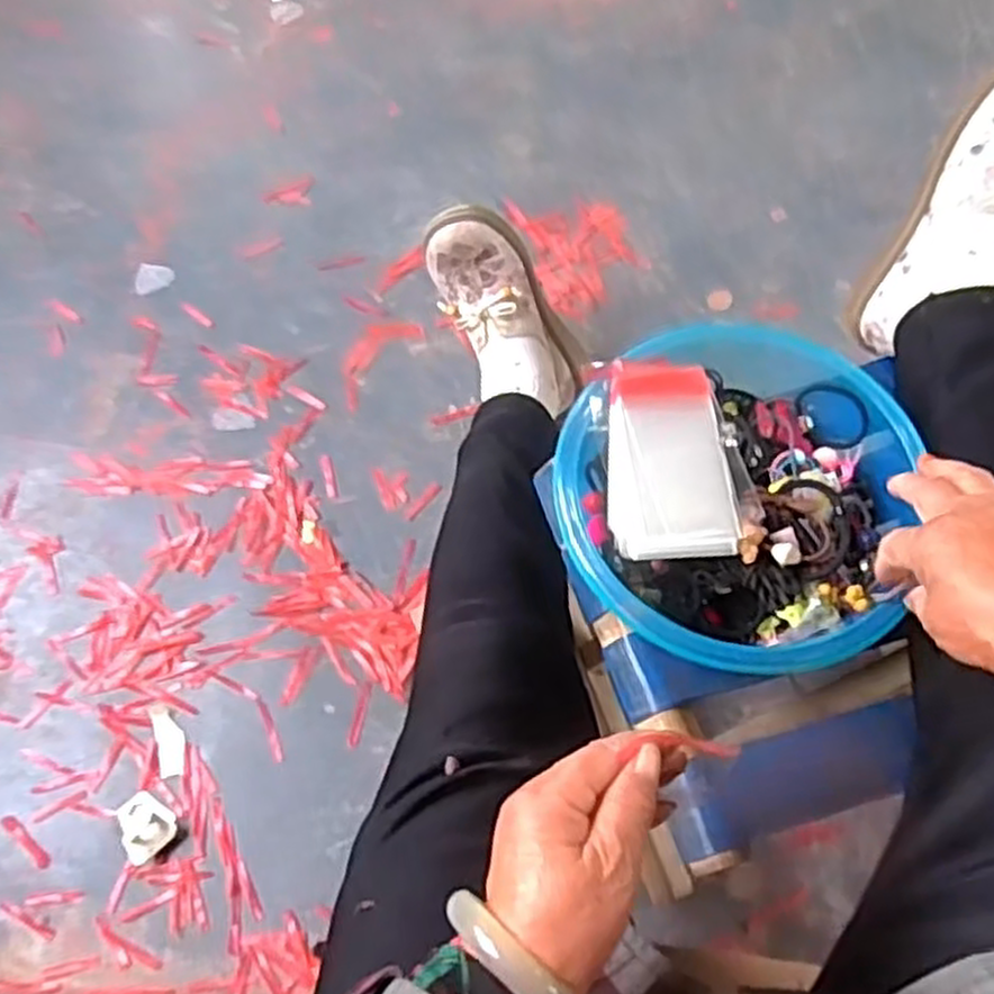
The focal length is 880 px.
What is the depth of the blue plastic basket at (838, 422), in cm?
55.5
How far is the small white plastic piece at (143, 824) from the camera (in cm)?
77.5
